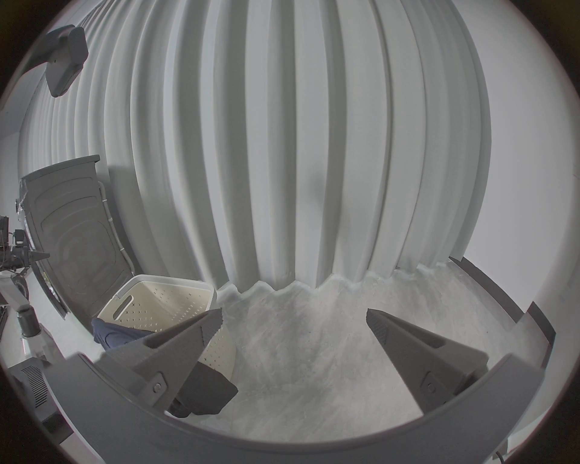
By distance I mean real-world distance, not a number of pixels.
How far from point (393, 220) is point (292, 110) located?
28.00 inches

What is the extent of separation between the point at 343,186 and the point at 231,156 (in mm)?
502

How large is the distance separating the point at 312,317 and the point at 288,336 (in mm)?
152

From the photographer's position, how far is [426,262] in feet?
2.948

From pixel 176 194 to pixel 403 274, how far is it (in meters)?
1.411

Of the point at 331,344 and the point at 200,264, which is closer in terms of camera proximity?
the point at 331,344

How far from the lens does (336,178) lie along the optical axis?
63.5cm

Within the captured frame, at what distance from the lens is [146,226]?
600 mm

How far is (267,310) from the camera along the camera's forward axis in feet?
2.407

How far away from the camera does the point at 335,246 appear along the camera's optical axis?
2.751 ft

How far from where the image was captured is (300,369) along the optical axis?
471 mm

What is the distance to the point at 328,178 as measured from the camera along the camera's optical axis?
0.591 meters

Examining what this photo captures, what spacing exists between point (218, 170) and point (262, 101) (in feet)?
1.000

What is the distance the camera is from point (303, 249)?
0.782 meters

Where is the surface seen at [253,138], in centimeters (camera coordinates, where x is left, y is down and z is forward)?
(14.6, -37.0, 55.7)

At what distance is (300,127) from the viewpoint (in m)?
0.558

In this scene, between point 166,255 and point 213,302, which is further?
point 166,255

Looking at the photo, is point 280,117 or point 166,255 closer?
point 280,117

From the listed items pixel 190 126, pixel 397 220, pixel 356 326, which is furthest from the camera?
pixel 397 220

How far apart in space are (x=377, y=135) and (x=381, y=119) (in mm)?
70

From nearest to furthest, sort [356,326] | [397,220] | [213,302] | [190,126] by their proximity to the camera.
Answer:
[213,302]
[190,126]
[356,326]
[397,220]

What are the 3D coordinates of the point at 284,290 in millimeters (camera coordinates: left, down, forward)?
(36, 332, 858)

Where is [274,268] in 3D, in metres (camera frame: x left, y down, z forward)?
(0.078, 0.179, 0.765)
